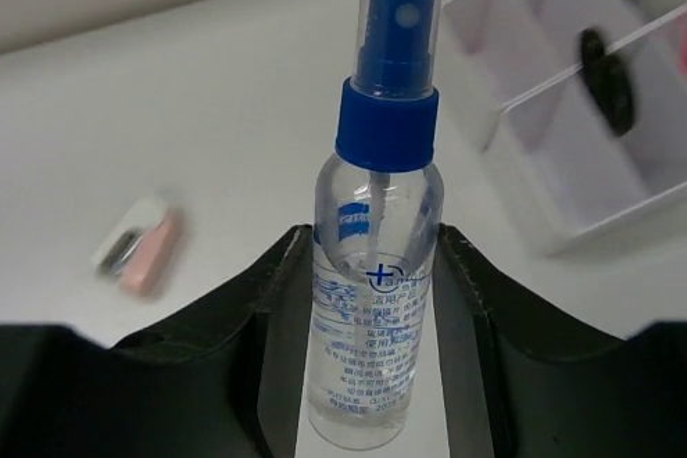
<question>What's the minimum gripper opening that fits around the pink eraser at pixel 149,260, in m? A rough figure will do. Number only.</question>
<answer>0.02</answer>
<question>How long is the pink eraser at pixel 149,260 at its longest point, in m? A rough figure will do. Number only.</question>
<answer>0.06</answer>
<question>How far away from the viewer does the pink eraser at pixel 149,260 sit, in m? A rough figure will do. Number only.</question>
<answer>0.37</answer>
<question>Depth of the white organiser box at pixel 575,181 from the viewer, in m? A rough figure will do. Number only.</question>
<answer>0.40</answer>
